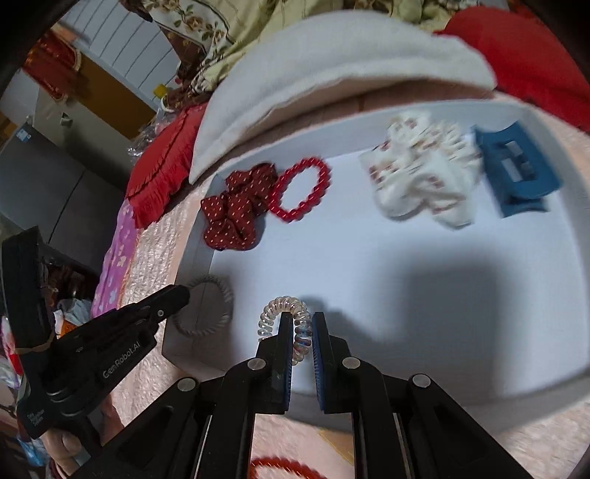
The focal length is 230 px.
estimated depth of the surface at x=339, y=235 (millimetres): 160
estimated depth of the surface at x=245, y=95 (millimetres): 216
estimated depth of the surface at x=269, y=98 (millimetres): 203
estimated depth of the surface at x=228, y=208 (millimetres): 200
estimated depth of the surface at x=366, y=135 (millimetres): 168
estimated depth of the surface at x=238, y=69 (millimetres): 234
